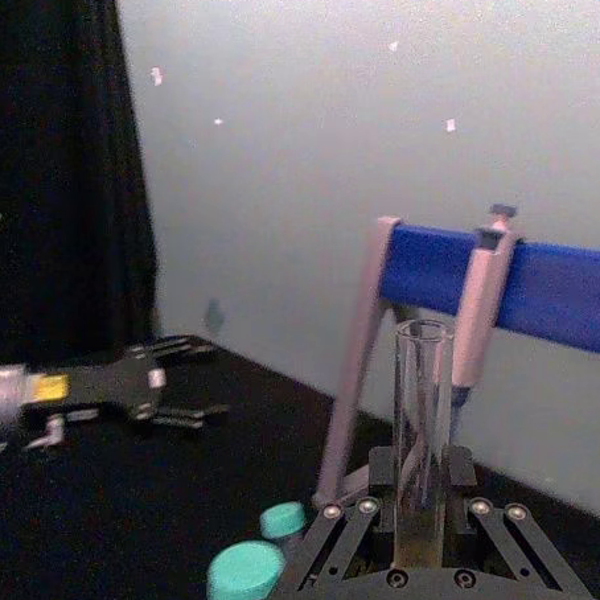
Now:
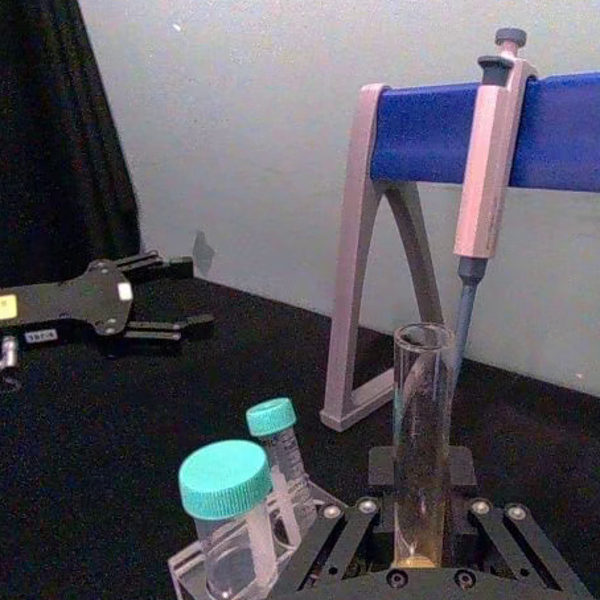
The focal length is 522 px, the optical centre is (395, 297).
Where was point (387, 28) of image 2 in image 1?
[405, 158]
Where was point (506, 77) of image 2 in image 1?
[497, 244]
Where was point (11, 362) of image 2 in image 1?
[56, 440]
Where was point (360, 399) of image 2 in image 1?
[350, 487]
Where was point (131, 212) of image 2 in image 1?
[150, 272]
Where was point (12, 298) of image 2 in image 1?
[60, 379]
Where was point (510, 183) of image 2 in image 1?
[496, 324]
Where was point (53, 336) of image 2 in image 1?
[92, 416]
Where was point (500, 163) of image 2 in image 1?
[488, 311]
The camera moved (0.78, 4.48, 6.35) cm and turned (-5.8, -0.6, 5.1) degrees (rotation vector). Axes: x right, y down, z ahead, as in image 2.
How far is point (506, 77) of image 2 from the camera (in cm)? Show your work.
Same point in image 1: (497, 244)
Lens distortion: small
Without the rotation = (497, 244) rotated by (5.8, 0.6, -5.1) degrees = (497, 180)
Parallax in y = 180 - 77 = 103 px
Pixels from centre = 180 - 297 = -117 px
Depth = (focal length * move down - pixels from centre * move ahead) / parallax = (522 * 4.48 - (-117) * 6.35) / 103 = (2338.56 - (-742.95)) / 103 = 3081.51 / 103 = 29.9 cm
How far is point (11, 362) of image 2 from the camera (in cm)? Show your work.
Same point in image 1: (56, 440)
Lens distortion: small
Without the rotation = (56, 440) rotated by (5.8, 0.6, -5.1) degrees = (83, 412)
Parallax in x = 83 - 11 = 72 px
Pixels from centre = 83 - 395 = -312 px
Depth = (focal length * move right - pixels from centre * move ahead) / parallax = (522 * 0.78 - (-312) * 6.35) / 72 = (407.16 - (-1981.2)) / 72 = 2388.36 / 72 = 33.2 cm
